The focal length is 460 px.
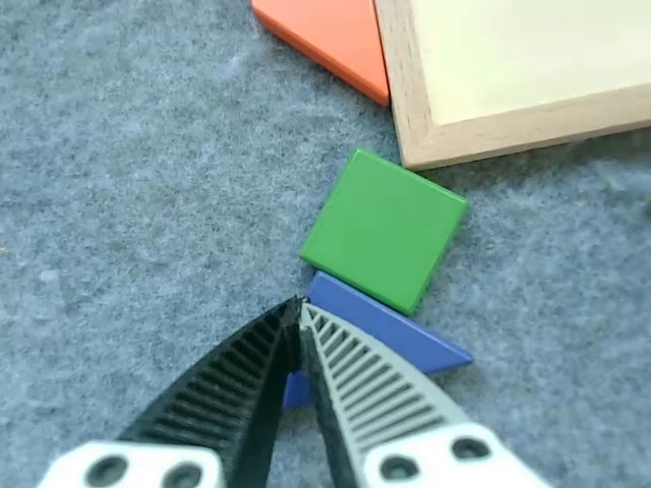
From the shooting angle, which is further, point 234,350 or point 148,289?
point 148,289

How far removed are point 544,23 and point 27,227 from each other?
17.0 cm

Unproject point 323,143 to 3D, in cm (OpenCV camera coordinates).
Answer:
(-0.1, -3.0, 13.9)

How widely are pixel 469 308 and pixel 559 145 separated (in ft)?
0.172

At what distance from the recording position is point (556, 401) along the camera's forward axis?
0.413ft

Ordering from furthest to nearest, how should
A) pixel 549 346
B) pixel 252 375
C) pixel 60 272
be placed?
pixel 60 272 > pixel 549 346 > pixel 252 375

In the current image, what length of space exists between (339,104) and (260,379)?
8.4 cm

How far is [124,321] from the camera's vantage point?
5.64 inches

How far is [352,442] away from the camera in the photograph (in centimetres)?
7.9

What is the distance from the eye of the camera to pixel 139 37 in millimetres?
149

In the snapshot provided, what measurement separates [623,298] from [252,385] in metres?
0.101

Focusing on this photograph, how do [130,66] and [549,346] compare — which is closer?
[549,346]

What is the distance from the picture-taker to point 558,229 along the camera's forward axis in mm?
129

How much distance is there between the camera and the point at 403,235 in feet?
0.408

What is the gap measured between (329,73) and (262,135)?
0.090 ft

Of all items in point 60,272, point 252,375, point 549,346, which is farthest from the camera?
point 60,272

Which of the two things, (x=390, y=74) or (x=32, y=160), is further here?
(x=32, y=160)

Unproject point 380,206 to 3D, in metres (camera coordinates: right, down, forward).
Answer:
(0.015, -0.010, 0.126)

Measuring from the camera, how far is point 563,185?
0.424ft

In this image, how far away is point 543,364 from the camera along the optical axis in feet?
0.416

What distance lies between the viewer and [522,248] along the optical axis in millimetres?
129

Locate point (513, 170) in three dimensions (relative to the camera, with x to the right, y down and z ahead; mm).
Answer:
(53, -21, 131)

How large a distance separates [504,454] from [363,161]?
0.081m
